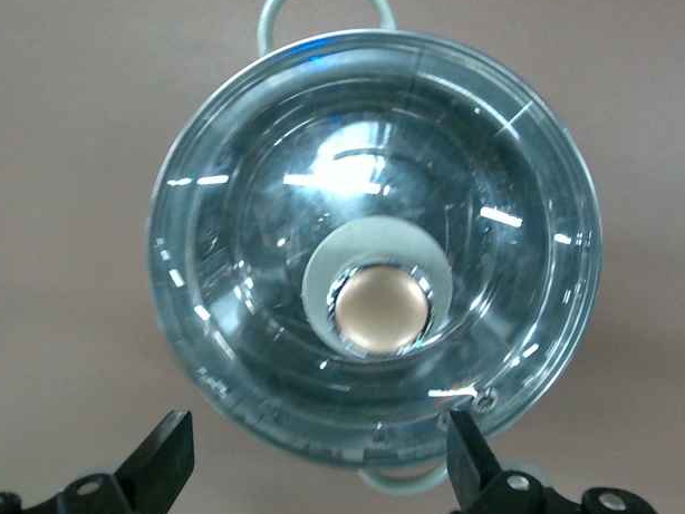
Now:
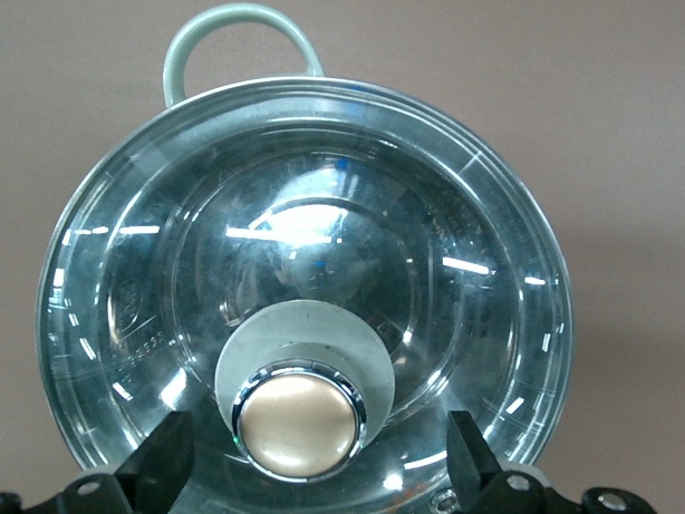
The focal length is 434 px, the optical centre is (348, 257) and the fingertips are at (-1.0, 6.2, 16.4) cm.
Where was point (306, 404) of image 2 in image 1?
[389, 292]
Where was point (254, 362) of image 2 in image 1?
[340, 266]
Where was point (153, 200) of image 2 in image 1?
[232, 147]
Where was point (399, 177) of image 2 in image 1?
[445, 131]
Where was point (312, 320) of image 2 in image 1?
[388, 233]
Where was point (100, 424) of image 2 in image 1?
[185, 337]
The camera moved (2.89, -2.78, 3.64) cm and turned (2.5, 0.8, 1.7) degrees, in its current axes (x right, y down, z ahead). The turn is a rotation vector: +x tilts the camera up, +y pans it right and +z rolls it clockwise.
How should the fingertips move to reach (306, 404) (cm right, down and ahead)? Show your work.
In image 1: (389, 292)
Lens distortion: small
With the camera's turn undone = (389, 292) rotated by (-2.5, -0.8, -1.7) degrees = (384, 310)
Disparity in y = 310 - 404 = -94 px
Pixels from centre = 310 - 257 = 53 px
Depth = (focal length * move down - pixels from centre * move ahead) / disparity = (434 * (-2.78) - 53 * 3.64) / (-94) = (-1206.52 - 192.92) / (-94) = -1399.44 / (-94) = 14.9 cm
Right of the camera = (x - centre x) * depth / focal length = (306 - 348) * 14.9 / 434 = -1.4 cm
Down from the camera = (y - centre y) * depth / focal length = (404 - 257) * 14.9 / 434 = 5.0 cm
From the fingertips = (right, down, depth) - fingertips = (-1.4, 5.0, 14.9) - (-1.0, 6.2, 16.4) = (-0.4, -1.2, -1.5) cm
If I closed now, would that point be between the fingertips? maybe
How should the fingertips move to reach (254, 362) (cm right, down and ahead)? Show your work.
In image 1: (340, 266)
Lens distortion: small
With the camera's turn undone = (340, 266) rotated by (-2.5, -0.8, -1.7) degrees = (334, 285)
Disparity in x = 334 - 254 = 80 px
Pixels from centre = 334 - 348 = -14 px
Depth = (focal length * move right - pixels from centre * move ahead) / disparity = (434 * 2.89 - (-14) * 3.64) / 80 = (1254.26 - (-50.96)) / 80 = 1305.22 / 80 = 16.3 cm
Right of the camera = (x - centre x) * depth / focal length = (254 - 348) * 16.3 / 434 = -3.5 cm
Down from the camera = (y - centre y) * depth / focal length = (362 - 257) * 16.3 / 434 = 3.9 cm
From the fingertips = (right, down, depth) - fingertips = (-3.5, 3.9, 16.3) - (-1.0, 6.2, 16.4) = (-2.5, -2.3, -0.1) cm
If I closed now, would that point be between the fingertips? no
